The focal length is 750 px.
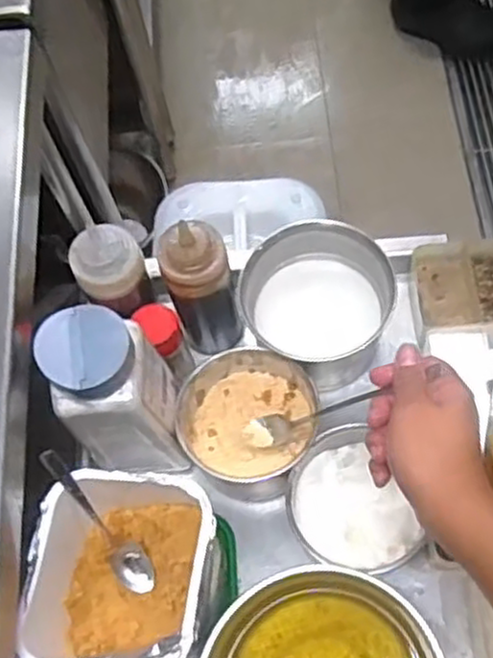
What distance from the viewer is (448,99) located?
1.718m

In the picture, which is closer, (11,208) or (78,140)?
(11,208)

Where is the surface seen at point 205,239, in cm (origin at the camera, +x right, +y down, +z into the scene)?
(-3.2, -7.1, 61.3)

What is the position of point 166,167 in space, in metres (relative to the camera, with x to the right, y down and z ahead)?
(-0.162, -0.333, 1.590)

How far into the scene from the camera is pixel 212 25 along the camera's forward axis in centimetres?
183.9

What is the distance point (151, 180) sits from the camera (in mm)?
1347

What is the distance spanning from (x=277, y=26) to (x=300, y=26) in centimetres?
5.7

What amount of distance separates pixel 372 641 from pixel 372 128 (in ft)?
4.301

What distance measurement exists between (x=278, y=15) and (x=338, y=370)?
56.39 inches

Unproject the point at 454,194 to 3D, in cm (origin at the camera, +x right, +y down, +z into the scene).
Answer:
(44.7, -28.7, 158.1)

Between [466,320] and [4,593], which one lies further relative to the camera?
[466,320]

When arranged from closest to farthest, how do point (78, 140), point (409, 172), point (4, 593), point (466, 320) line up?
point (4, 593) < point (466, 320) < point (78, 140) < point (409, 172)

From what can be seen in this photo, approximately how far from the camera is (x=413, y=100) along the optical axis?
67.93 inches

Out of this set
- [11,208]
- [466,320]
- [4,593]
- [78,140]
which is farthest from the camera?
[78,140]

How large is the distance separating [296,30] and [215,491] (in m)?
1.497

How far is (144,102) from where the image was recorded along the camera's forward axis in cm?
145.6

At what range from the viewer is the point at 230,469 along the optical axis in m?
0.661

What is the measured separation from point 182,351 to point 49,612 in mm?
246

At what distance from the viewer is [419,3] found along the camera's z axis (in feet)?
5.616

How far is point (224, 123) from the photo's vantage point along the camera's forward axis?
1744 mm

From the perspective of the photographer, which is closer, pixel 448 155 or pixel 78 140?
pixel 78 140

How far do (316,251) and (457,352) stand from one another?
0.524ft

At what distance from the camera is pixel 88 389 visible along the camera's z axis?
528mm
